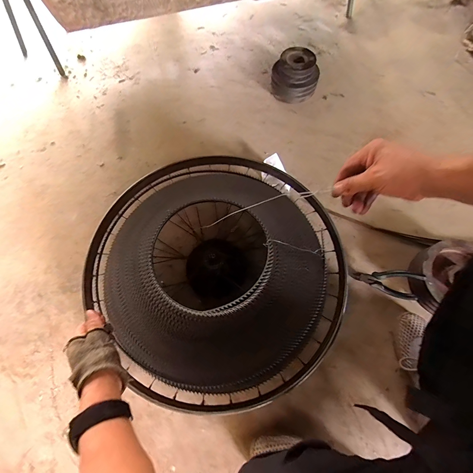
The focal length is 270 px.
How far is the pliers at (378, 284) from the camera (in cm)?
68.0
